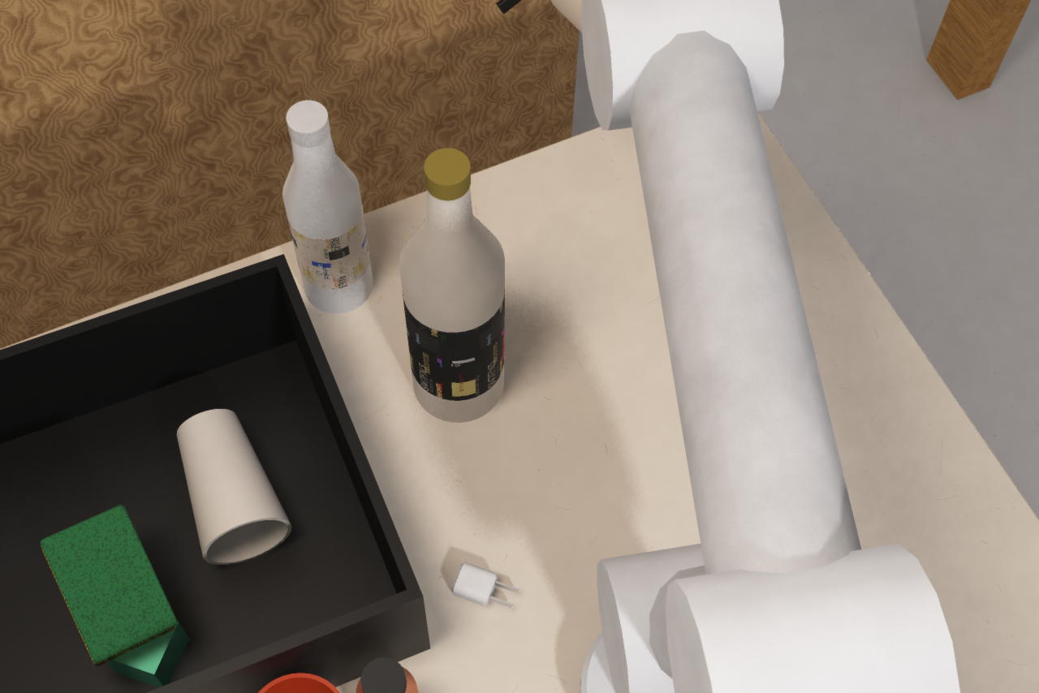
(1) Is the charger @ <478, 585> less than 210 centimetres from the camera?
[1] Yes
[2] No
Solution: [1]
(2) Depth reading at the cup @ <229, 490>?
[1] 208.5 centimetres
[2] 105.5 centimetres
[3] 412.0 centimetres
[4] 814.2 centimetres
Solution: [2]
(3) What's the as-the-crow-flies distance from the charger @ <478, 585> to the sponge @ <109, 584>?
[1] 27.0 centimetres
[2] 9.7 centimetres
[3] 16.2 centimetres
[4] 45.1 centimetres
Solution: [1]
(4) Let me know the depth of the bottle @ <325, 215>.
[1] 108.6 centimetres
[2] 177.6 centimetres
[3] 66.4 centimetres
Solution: [1]
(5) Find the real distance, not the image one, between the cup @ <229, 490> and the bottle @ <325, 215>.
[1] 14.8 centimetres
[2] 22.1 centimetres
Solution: [2]
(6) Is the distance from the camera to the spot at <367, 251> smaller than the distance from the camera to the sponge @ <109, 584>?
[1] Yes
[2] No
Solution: [2]
